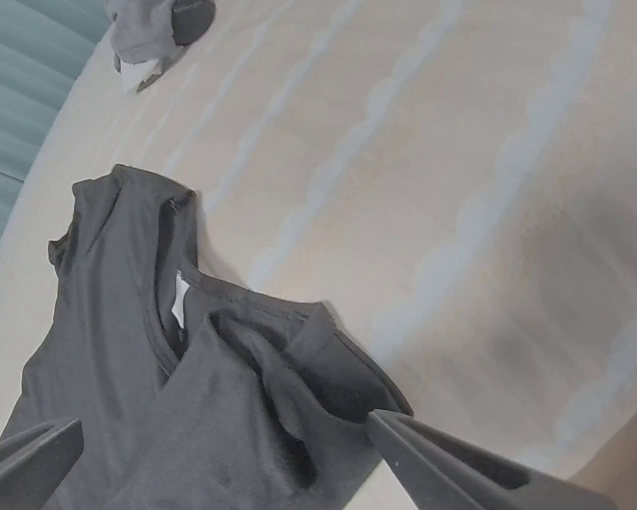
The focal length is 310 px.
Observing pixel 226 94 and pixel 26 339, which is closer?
pixel 226 94

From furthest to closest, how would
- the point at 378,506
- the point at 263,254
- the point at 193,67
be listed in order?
1. the point at 193,67
2. the point at 263,254
3. the point at 378,506

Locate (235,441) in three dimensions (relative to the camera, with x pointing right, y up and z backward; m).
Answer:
(-0.033, -0.084, -0.124)

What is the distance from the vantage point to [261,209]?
0.19 m

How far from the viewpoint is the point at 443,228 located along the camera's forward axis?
135mm

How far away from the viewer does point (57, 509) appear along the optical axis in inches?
7.64

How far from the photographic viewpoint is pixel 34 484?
0.142 feet

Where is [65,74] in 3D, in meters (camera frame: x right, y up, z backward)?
(-1.092, 0.875, -1.002)

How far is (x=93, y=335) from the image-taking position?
23.0 centimetres

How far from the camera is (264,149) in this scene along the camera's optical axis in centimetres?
20.3

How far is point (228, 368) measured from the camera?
14.2 cm

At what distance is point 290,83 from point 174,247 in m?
0.14

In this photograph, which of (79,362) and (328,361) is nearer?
(328,361)

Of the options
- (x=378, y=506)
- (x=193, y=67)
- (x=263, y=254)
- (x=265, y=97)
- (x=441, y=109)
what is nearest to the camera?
(x=378, y=506)

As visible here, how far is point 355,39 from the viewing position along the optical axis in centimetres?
19.0

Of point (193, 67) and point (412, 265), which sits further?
point (193, 67)

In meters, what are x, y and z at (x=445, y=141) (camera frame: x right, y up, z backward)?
(0.061, 0.051, -0.144)

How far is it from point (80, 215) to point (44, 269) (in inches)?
6.73

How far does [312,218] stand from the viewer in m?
0.17

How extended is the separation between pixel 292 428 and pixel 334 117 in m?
0.16

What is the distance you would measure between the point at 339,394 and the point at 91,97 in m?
0.83

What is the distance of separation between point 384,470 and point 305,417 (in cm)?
3.9

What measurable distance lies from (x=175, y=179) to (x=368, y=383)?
22.0 cm
